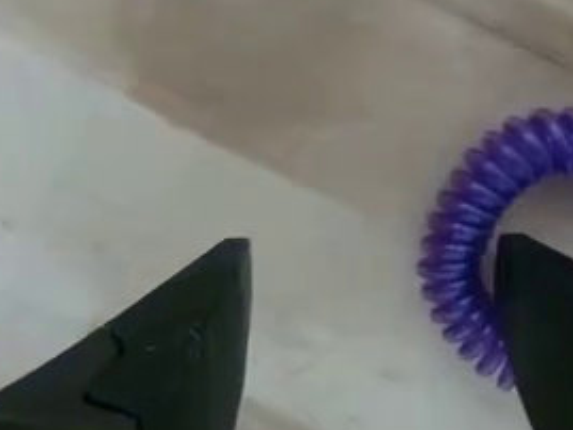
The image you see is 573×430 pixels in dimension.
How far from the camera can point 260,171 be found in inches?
4.92

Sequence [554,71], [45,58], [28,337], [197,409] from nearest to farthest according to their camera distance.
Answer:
1. [197,409]
2. [554,71]
3. [45,58]
4. [28,337]

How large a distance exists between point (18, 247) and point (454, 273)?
8.8 cm

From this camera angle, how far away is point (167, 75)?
0.123 m

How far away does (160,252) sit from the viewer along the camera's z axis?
0.137 meters

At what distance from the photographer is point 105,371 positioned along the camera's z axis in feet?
0.220

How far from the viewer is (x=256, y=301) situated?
0.444 feet

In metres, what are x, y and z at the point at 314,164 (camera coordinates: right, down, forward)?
(0.005, -0.009, 0.122)

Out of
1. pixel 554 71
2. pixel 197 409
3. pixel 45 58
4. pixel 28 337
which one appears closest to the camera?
pixel 197 409

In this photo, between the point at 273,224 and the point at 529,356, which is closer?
the point at 529,356

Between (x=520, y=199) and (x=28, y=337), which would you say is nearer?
(x=520, y=199)

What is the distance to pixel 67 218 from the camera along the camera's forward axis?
0.460 feet

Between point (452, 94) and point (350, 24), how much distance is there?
2.0 centimetres

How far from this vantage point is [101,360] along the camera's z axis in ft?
0.226

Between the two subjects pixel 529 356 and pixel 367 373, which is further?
pixel 367 373

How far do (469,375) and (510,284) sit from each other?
3.5cm

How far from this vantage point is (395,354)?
0.132 metres

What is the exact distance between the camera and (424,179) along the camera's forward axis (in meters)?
0.117

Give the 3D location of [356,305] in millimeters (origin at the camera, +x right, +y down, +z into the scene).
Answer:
(13, 16, 130)

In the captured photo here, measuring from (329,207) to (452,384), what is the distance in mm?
41

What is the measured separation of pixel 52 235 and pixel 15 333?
0.089 feet

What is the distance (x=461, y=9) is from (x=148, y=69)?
0.181 ft

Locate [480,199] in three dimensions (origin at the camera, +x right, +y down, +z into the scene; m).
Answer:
(0.031, -0.003, 0.110)
